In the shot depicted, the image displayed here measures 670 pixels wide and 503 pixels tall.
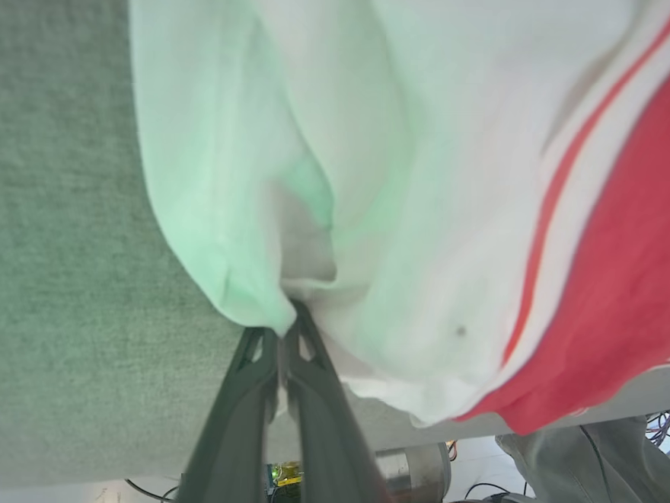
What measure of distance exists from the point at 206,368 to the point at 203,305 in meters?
0.03

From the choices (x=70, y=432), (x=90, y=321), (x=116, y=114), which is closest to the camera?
(x=116, y=114)

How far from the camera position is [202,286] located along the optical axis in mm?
73

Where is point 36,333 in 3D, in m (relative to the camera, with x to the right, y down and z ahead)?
(-0.064, 0.018, 0.071)

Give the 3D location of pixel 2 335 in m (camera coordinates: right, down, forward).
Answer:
(-0.070, 0.018, 0.069)

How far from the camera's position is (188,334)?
8.4 centimetres

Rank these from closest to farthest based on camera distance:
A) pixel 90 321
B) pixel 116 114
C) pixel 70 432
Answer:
pixel 116 114
pixel 90 321
pixel 70 432

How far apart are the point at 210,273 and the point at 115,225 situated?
0.064ft

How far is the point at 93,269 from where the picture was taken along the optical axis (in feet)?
0.21

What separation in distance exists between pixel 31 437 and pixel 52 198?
85mm

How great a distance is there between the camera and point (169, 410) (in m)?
0.10

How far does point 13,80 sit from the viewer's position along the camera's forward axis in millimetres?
44

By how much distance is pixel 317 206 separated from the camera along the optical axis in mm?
70

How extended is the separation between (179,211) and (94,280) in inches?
0.99

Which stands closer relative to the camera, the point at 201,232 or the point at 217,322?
the point at 201,232

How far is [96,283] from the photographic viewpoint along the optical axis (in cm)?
6.8

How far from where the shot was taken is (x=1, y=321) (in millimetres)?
67

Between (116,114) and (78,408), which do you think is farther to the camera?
(78,408)

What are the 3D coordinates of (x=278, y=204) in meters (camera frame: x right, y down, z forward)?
(-0.010, -0.008, 0.065)

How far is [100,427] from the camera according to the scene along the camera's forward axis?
0.329 feet

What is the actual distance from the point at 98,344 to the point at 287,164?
0.06m

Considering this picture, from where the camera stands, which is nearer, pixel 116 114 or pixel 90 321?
pixel 116 114
